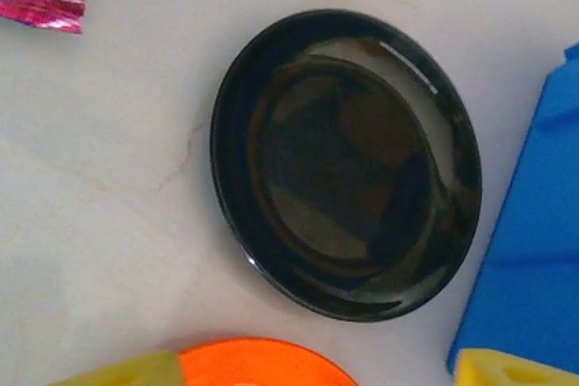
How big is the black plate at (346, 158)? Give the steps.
Real span ≈ 14.6 cm
Edges: (268, 28), (424, 302)
Span in the image = √((424 − 268)² + (302 − 28)²) = 315 px
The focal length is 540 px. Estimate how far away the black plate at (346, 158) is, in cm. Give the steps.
Depth = focal length × real span ÷ span in the image = 540 × 14.6 ÷ 315 = 25.0 cm
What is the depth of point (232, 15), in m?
0.256
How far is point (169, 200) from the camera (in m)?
0.227
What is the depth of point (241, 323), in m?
0.231
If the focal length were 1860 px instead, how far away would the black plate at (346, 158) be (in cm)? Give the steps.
Depth = focal length × real span ÷ span in the image = 1860 × 14.6 ÷ 315 = 86.2 cm
